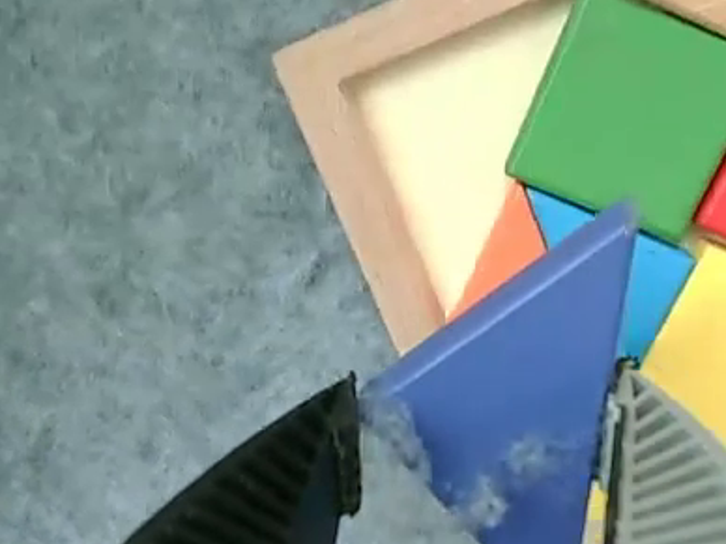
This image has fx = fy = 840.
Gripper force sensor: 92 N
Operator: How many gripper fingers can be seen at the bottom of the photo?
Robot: Two gripper fingers can be seen.
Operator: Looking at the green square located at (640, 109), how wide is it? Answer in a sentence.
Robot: I'd say 1.4 inches.
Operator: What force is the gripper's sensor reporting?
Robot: The gripper's sensor is reporting a force of 92 N.
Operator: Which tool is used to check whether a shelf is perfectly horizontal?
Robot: A spirit level
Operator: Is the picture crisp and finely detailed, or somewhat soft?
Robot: The picture is somewhat soft, with little fine detail.
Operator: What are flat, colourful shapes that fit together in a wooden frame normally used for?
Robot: Solving puzzles
